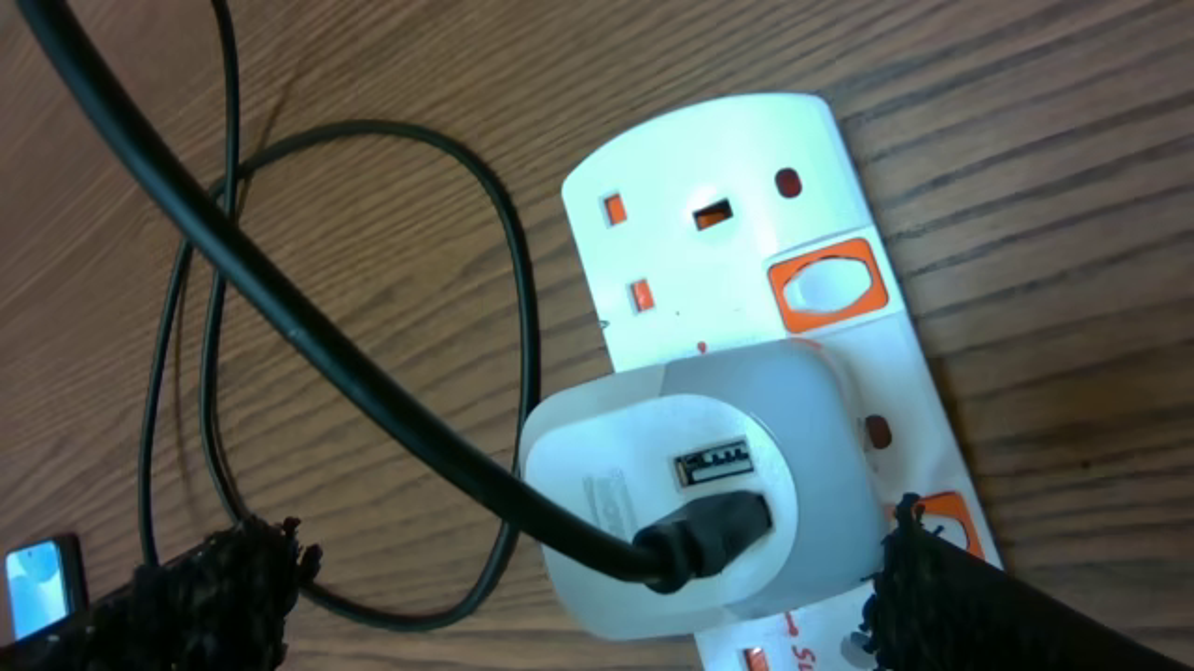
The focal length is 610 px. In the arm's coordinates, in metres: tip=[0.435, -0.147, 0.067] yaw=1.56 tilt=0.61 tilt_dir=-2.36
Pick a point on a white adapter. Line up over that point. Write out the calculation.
White adapter: at (678, 431)
Spot straight below the gripper: (630, 525)
Gap right in the image ≈ 0.009 m
Gap up in the image ≈ 0.018 m
Image right, in the arm's axes = (cos(yaw), sin(yaw)) = (cos(1.56), sin(1.56)) = (0.011, 1.000)
Image up, in the arm's axes = (-sin(yaw), cos(yaw)) = (-1.000, 0.011)
Move = gap right * image right + gap up * image up = 0.009 * (0.011, 1.000) + 0.018 * (-1.000, 0.011) = (-0.018, 0.009) m
Goal = tip + move = (0.435, -0.147) + (-0.018, 0.009) = (0.417, -0.138) m
Distance to move = sqrt((-0.018)^2 + 0.009^2) = 0.02012 m
Lined up already (within 0.02 m)? 0.02012 >= 0.02, so no
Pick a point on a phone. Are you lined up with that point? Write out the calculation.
Phone: at (43, 567)
Spot straight below the gripper: (630, 525)
Gap right in the image ≈ -0.376 m
Gap up in the image ≈ -0.100 m
Image right, in the arm's axes = (cos(yaw), sin(yaw)) = (cos(1.56), sin(1.56)) = (0.011, 1.000)
Image up, in the arm's axes = (-sin(yaw), cos(yaw)) = (-1.000, 0.011)
Move = gap right * image right + gap up * image up = -0.376 * (0.011, 1.000) + (-0.100) * (-1.000, 0.011) = (0.096, -0.377) m
Goal = tip + move = (0.435, -0.147) + (0.096, -0.377) = (0.531, -0.524) m
Distance to move = sqrt(0.096^2 + (-0.377)^2) = 0.389 m
Lined up (within 0.02 m)? 0.389 >= 0.02, so no
